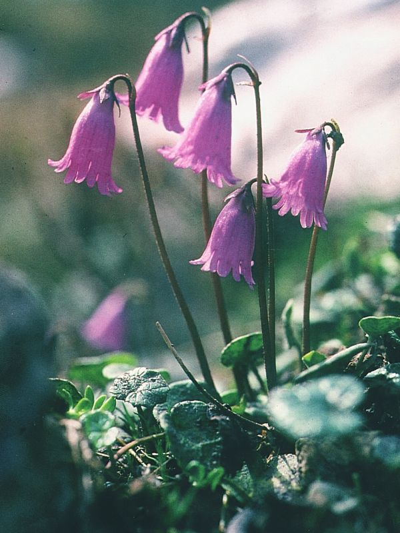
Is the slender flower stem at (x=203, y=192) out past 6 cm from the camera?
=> yes
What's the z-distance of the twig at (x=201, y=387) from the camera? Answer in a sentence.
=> I'd say 11.3 cm.
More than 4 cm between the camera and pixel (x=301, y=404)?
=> yes
